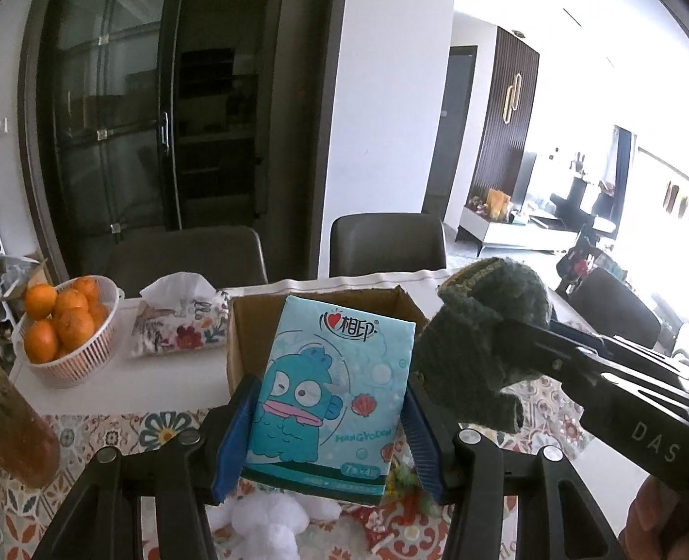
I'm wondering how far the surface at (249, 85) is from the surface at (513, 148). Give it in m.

2.58 m

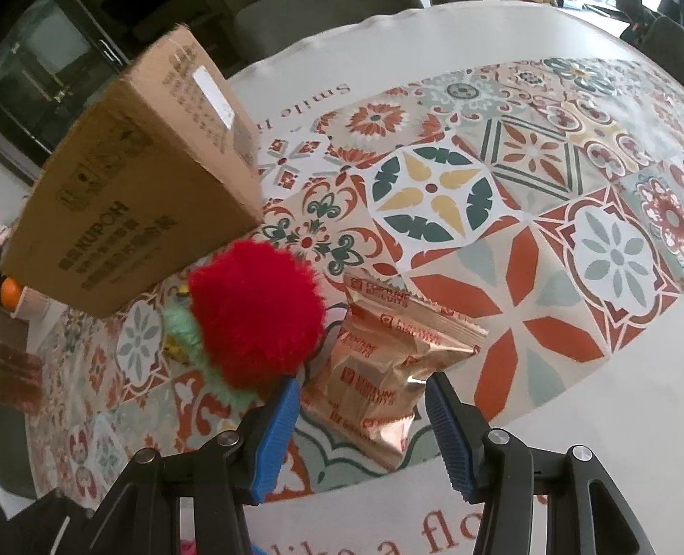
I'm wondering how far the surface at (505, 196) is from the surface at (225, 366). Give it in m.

0.19 m

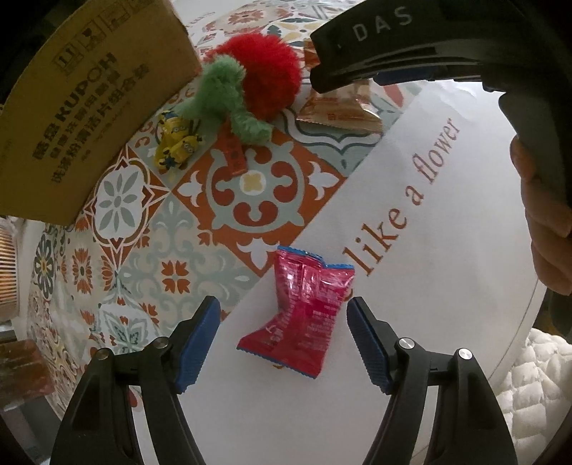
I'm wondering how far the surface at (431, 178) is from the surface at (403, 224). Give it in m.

0.05 m

